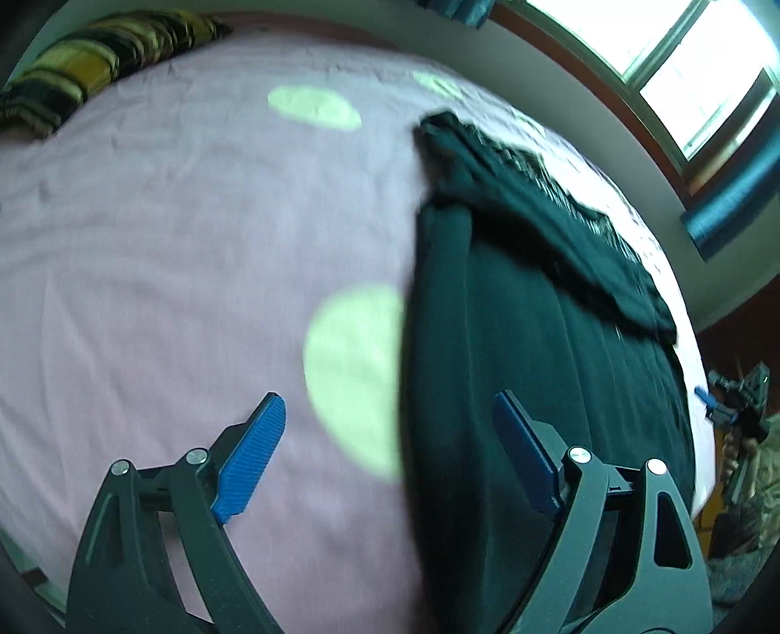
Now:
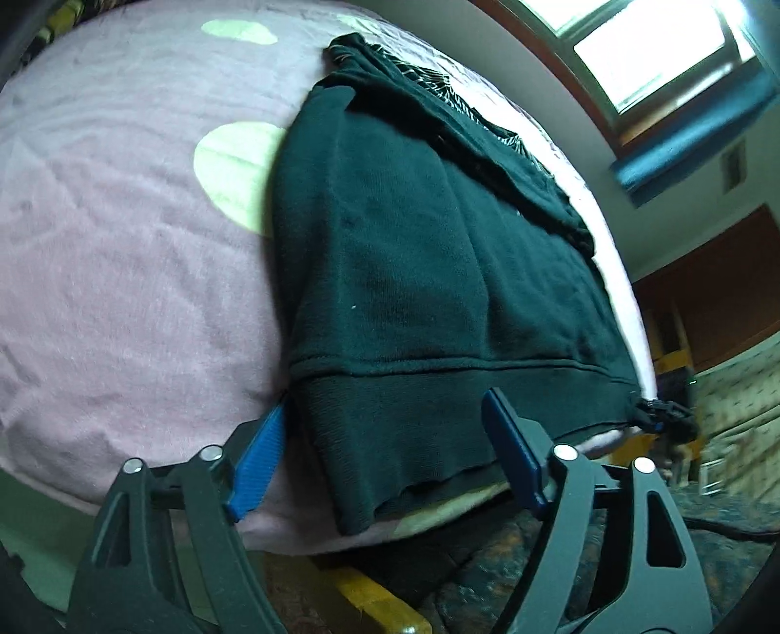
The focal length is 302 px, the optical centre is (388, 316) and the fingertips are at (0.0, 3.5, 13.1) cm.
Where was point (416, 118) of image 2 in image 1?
[531, 242]
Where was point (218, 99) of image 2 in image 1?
[312, 248]
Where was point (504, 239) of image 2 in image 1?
[609, 385]
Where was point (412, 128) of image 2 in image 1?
[527, 254]
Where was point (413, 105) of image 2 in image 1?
[531, 230]
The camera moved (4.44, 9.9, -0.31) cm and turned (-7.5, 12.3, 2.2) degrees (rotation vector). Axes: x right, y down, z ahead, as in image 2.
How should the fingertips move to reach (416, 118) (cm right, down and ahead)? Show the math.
Same point in image 1: (531, 242)
Lens distortion: too large to triangulate
Depth ≈ 24.8 cm
Right of the camera ≈ 2.7 cm
Down from the camera ≈ -19.3 cm
From the fingertips = (right, down, depth) − fingertips = (2.7, -19.3, 24.8) − (0.0, 3.5, 13.1) = (2.7, -22.8, 11.7) cm
Between the fingers? no
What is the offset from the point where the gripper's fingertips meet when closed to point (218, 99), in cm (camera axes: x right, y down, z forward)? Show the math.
Same point in image 1: (312, 248)
Lens distortion: too large to triangulate
Depth ≈ 14.7 cm
Right of the camera ≈ -12.2 cm
Down from the camera ≈ -15.5 cm
From the fingertips = (right, down, depth) − fingertips = (-12.2, -15.5, 14.7) − (0.0, 3.5, 13.1) = (-12.2, -19.0, 1.6) cm
Between the fingers? no
